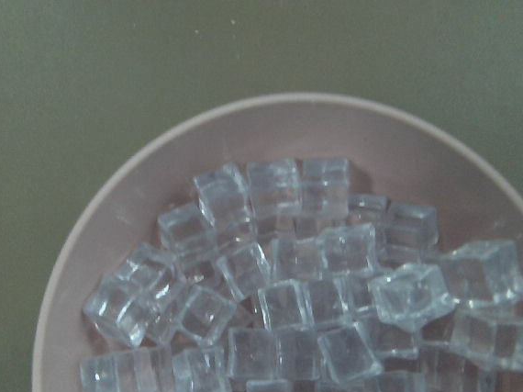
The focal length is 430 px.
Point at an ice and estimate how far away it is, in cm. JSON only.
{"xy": [411, 296], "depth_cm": 18.1}
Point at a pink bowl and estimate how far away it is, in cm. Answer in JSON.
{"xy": [406, 160], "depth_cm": 18.3}
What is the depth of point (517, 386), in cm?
17.0
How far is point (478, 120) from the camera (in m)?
0.267
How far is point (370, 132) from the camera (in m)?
0.179
